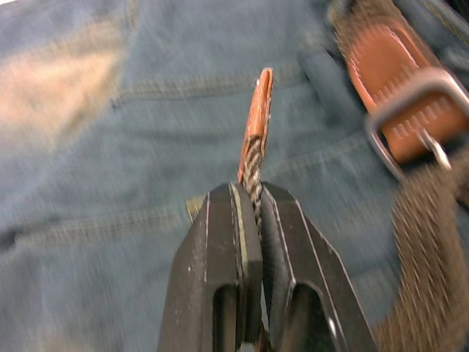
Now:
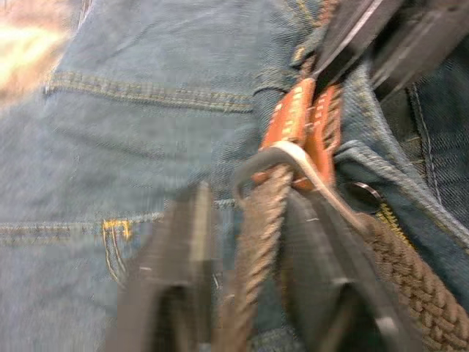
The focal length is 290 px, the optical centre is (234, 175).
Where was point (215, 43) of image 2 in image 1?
[255, 28]
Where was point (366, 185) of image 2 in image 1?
moved
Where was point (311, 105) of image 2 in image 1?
moved
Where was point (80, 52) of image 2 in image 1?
[138, 65]
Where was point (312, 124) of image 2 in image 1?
moved
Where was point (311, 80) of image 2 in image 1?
moved
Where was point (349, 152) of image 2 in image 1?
moved
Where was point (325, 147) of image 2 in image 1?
moved
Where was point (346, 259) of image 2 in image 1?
on the gripper
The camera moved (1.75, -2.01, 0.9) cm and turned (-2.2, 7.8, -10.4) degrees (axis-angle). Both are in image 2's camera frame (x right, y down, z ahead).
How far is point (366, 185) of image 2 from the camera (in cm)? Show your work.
In image 1: it moved, so can't triangulate
Estimated depth ≈ 9.2 cm
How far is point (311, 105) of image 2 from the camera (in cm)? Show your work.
In image 1: it moved, so can't triangulate
Estimated depth ≈ 10.5 cm
